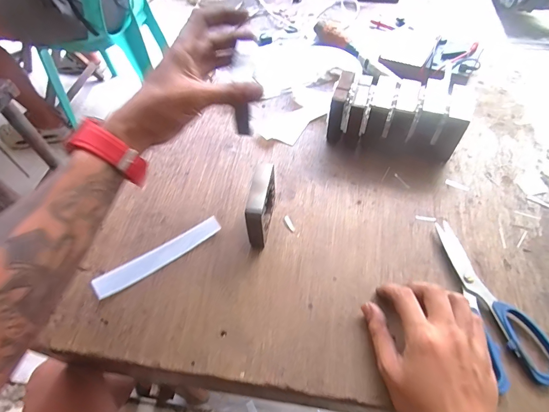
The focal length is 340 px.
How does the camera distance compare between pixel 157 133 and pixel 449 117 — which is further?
pixel 449 117

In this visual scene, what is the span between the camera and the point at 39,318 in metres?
0.267

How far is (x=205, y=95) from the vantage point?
1.009 ft

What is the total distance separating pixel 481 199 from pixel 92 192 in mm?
452

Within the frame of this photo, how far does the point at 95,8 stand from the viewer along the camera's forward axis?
3.454 feet

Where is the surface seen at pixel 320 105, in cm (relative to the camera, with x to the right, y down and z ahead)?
(7.5, -16.4, 55.5)

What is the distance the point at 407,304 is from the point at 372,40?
1.665 ft

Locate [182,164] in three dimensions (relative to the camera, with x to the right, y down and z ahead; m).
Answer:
(-0.135, -0.060, 0.495)

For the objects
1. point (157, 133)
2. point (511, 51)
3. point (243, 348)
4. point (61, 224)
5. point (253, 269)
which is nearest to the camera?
point (61, 224)

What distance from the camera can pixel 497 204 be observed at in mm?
437

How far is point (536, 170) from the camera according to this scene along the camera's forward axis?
469 mm

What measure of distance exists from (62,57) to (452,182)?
71.20 inches

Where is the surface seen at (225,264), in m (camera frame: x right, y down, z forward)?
(-0.059, 0.070, 0.403)

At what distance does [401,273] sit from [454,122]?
20.5 centimetres

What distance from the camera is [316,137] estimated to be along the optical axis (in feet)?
1.705

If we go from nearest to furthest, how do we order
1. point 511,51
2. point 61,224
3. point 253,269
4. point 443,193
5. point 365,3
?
1. point 61,224
2. point 253,269
3. point 443,193
4. point 365,3
5. point 511,51

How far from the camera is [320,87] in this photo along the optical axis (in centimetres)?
58.4

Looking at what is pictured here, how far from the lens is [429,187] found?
0.454 meters

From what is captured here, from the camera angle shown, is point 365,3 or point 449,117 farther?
point 365,3

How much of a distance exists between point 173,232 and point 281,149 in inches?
7.77

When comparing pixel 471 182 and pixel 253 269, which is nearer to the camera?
pixel 253 269

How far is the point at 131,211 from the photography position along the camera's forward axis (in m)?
0.451

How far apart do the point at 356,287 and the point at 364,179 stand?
6.20 inches
